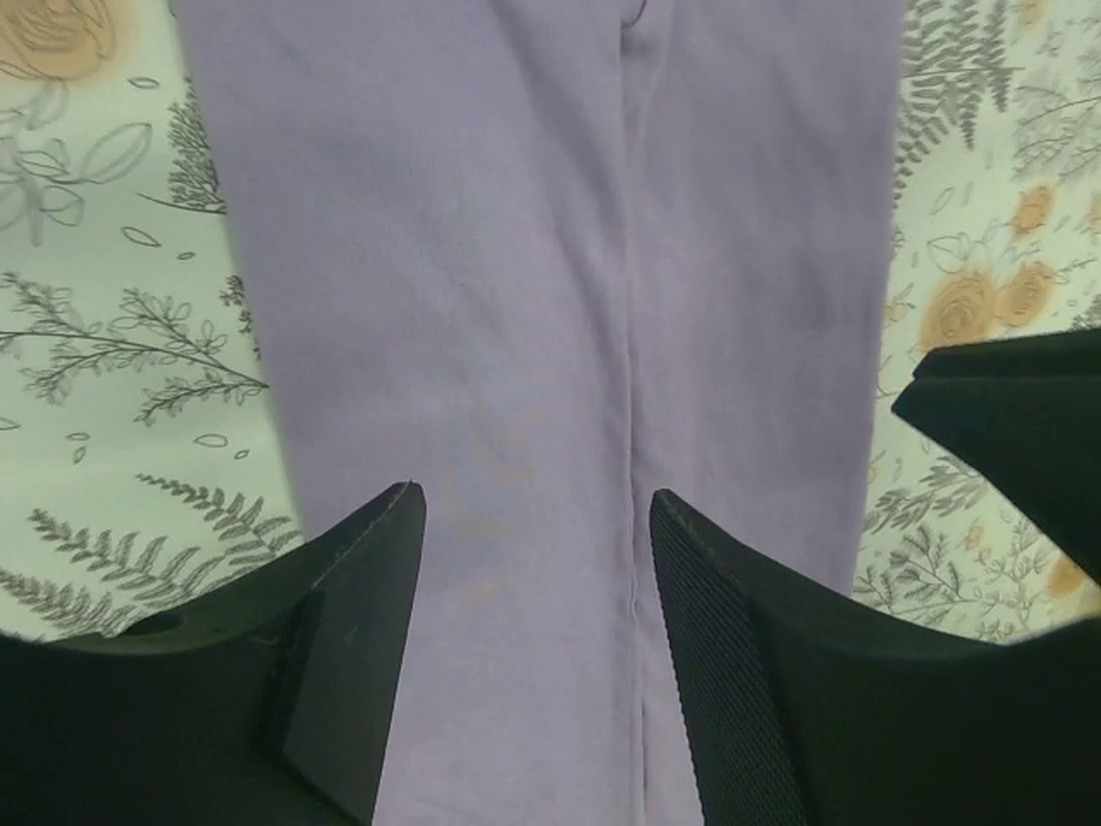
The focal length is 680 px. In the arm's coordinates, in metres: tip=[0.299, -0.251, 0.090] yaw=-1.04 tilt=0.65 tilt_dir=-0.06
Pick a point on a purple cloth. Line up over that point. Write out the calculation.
Purple cloth: pixel (563, 248)
Where the gripper would land: (439, 397)
Error right in the image ≈ 0.039 m
Error up in the image ≈ 0.047 m
Image right, in the arm's axes = (cos(yaw), sin(yaw)) = (cos(-1.04), sin(-1.04)) = (0.506, -0.862)
Image up, in the arm's axes = (-sin(yaw), cos(yaw)) = (0.862, 0.506)
Move = error right × image right + error up × image up = 0.039 × (0.506, -0.862) + 0.047 × (0.862, 0.506) = (0.060, -0.010) m
New position = tip + move = (0.299, -0.251) + (0.060, -0.010) = (0.359, -0.261) m
Distance to move = √(0.060² + (-0.010)²) = 0.061 m
Lined up before moving (within 0.02 m)? 0.061 ≥ 0.02, so no
